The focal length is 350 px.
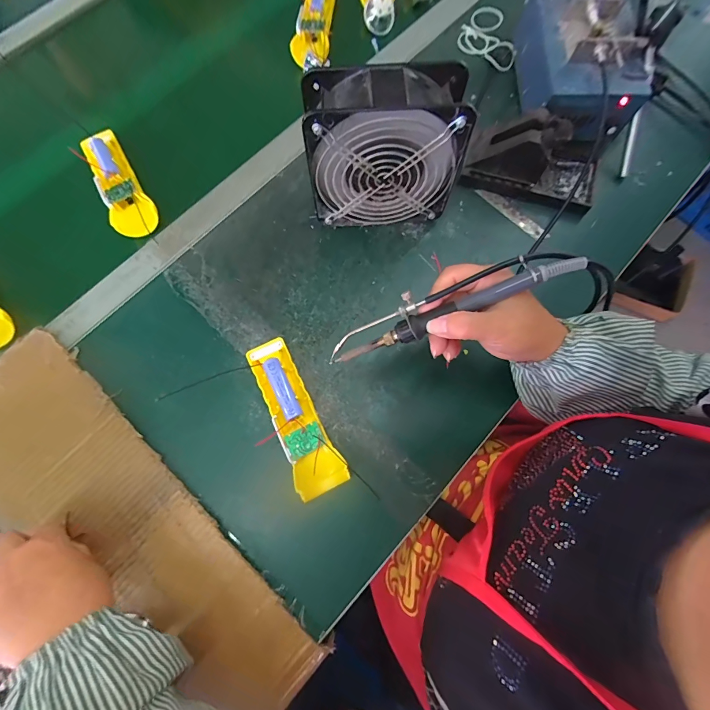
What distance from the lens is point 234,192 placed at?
44.5 centimetres

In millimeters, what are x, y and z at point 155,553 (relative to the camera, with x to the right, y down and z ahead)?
(-186, 185, 328)

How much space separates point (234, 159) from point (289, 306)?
1.02m

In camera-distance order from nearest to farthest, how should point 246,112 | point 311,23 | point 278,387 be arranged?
1. point 278,387
2. point 311,23
3. point 246,112

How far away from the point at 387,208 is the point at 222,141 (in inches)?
38.56

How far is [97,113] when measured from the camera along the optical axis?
3.383 ft

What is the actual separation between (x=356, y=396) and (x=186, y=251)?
10.48 inches

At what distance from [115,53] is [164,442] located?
43.83 inches

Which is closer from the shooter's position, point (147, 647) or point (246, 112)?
point (147, 647)

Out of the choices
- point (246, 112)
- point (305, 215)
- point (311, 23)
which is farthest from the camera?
point (246, 112)

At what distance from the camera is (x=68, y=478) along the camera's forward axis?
348 mm

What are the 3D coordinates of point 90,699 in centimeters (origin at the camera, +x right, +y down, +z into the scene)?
(-16.3, 21.2, 21.7)

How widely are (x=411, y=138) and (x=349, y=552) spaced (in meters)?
0.39

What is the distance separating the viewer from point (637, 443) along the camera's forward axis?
238 mm

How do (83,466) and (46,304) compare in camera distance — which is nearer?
(83,466)

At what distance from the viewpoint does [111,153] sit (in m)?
0.45

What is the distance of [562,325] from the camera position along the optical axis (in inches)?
11.61

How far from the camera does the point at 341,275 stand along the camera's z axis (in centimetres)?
41.3

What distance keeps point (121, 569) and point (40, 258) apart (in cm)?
46.6

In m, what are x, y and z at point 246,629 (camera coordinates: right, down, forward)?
(-0.097, 0.246, 0.316)

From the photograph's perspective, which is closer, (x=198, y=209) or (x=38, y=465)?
(x=38, y=465)

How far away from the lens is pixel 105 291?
0.40 metres

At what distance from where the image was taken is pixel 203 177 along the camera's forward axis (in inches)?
48.27
